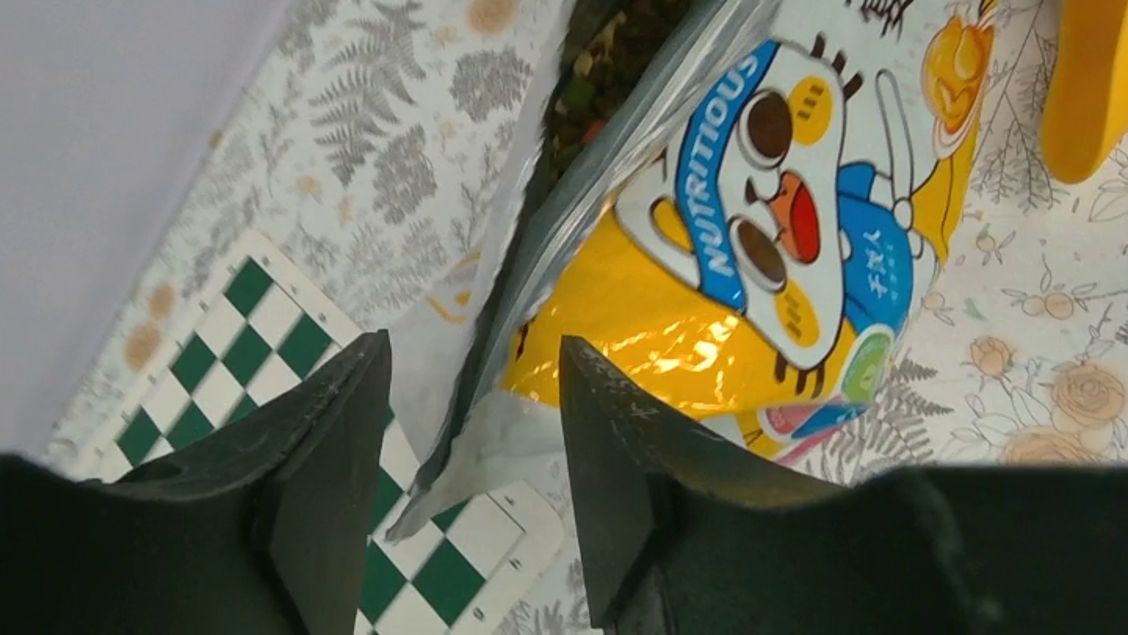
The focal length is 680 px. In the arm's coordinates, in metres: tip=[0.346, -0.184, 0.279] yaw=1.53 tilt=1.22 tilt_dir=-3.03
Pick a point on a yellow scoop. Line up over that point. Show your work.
Yellow scoop: at (1094, 105)
Where the gripper would land: (471, 350)
Error right in the picture ~ 0.210 m
Error up in the picture ~ 0.130 m
Picture right, in the arm's axes = (cos(yaw), sin(yaw)) = (cos(1.53), sin(1.53)) = (0.041, 0.999)
Picture up, in the arm's axes = (-sin(yaw), cos(yaw)) = (-0.999, 0.041)
Move = error right * picture right + error up * picture up = 0.210 * (0.041, 0.999) + 0.130 * (-0.999, 0.041) = (-0.121, 0.215) m
Goal = tip + move = (0.346, -0.184) + (-0.121, 0.215) = (0.225, 0.031) m
Length of the move = sqrt((-0.121)**2 + 0.215**2) = 0.247 m
Already lined up (within 0.02 m)? 0.247 >= 0.02, so no
